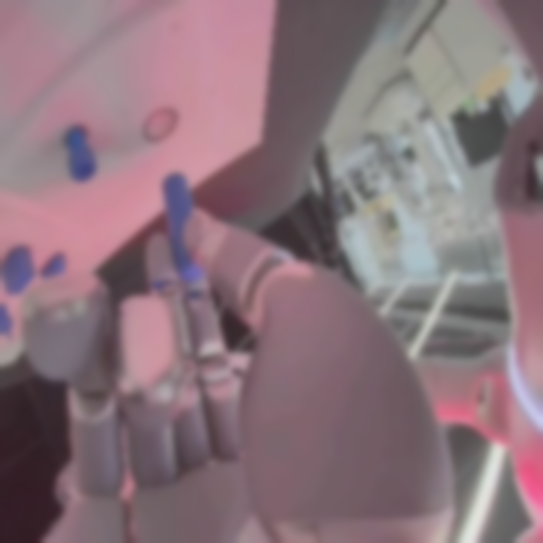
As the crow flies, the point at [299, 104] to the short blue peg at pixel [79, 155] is 20.9 cm.
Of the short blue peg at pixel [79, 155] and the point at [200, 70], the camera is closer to the short blue peg at pixel [79, 155].
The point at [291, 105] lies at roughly 22.5 cm from the camera.
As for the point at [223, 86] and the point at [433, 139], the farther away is the point at [433, 139].
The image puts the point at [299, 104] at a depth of 23.2 cm.
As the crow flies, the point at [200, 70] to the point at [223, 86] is 2.6 cm.
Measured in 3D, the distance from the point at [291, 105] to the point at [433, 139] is 324.0 cm.
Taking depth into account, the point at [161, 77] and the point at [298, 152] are 26.5 cm apart.
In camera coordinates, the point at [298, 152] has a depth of 34.8 cm.
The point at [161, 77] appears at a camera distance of 10.8 cm.
